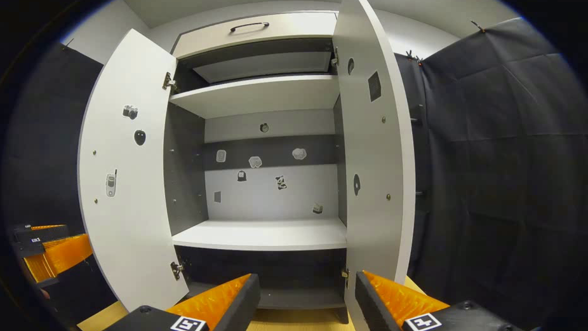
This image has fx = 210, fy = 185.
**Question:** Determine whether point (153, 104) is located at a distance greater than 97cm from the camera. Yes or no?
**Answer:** no

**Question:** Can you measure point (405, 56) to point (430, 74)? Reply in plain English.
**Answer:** The segment joining point (405, 56) and point (430, 74) has a length of 23.0cm.

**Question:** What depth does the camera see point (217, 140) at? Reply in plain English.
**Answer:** The distance from the camera to point (217, 140) comes out to 74.0cm.

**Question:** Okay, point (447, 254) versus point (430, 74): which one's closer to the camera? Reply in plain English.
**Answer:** Comparing how far point (447, 254) and point (430, 74) are from the camera, the nearer is point (447, 254).

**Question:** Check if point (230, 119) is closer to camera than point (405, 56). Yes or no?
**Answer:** yes

